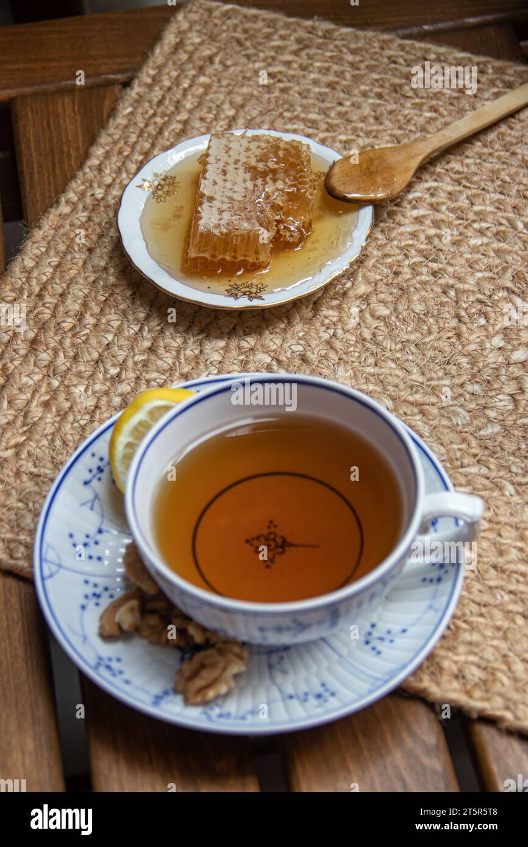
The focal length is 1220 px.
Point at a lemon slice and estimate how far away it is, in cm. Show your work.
Position in the image: (139, 426)
Endpoints: (112, 471), (165, 388)
Size in the image = √((165 − 112)² + (471 − 388)²) = 98 px
True size ≈ 3.7 cm
Depth = focal length × true size ÷ size in the image = 1220 × 3.7 ÷ 98 = 46.1 cm
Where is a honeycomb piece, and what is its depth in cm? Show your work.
Position in the image: (249, 202)
Endpoints: (205, 271), (291, 141)
Size in the image = √((291 − 205)² + (271 − 141)²) = 156 px
True size ≈ 7.2 cm
Depth = focal length × true size ÷ size in the image = 1220 × 7.2 ÷ 156 = 56.3 cm
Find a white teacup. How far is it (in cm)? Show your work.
Position in the image: (319, 406)
Endpoints: (128, 488), (479, 523)
Size in the image = √((479 − 128)² + (523 − 488)²) = 353 px
True size ≈ 11.8 cm
Depth = focal length × true size ÷ size in the image = 1220 × 11.8 ÷ 353 = 40.8 cm
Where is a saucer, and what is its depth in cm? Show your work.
Position in the image: (271, 673)
Endpoints: (37, 567), (417, 666)
Size in the image = √((417 − 37)² + (666 − 567)²) = 393 px
True size ≈ 13.4 cm
Depth = focal length × true size ÷ size in the image = 1220 × 13.4 ÷ 393 = 41.6 cm
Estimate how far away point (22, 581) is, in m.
0.464
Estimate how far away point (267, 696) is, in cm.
40.7
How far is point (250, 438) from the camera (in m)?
0.456
